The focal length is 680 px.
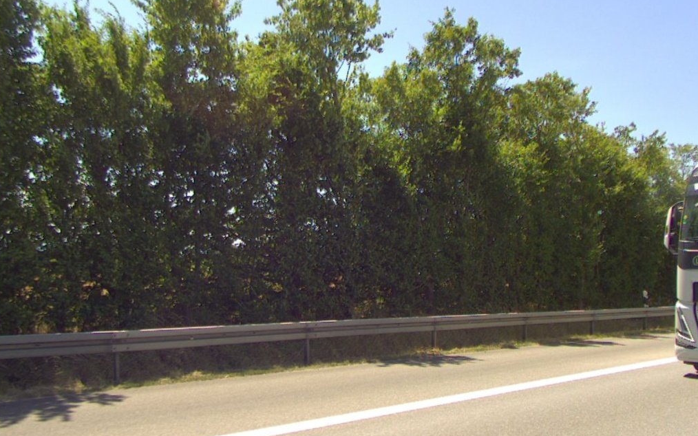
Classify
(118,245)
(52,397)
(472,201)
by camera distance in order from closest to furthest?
(52,397)
(118,245)
(472,201)

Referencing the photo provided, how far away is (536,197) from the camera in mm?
25182

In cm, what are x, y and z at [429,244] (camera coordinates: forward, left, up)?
(1979, -222, -74)

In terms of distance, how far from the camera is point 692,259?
1218 cm

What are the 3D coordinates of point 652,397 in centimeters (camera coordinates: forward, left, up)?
(927, -393, -228)

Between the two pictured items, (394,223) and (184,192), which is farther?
(394,223)

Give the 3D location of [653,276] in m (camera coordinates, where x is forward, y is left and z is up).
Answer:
(31.29, -13.07, -2.51)

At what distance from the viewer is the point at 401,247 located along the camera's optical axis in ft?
62.4

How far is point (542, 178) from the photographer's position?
23.1m

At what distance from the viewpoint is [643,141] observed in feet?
110

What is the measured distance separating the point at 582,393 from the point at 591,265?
18.7m

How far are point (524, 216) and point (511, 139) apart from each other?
2.47 meters

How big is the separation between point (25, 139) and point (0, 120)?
969mm

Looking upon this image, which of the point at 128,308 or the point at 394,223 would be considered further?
the point at 394,223

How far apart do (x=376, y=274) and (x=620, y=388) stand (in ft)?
27.5

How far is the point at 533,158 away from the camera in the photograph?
23.9 metres

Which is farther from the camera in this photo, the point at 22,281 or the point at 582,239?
the point at 582,239

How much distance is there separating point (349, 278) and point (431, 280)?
3725mm

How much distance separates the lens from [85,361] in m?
11.8

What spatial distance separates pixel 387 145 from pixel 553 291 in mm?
9835

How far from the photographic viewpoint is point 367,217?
1791 centimetres

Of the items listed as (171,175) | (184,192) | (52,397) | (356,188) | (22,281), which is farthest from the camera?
(356,188)

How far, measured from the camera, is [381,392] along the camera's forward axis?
30.0ft
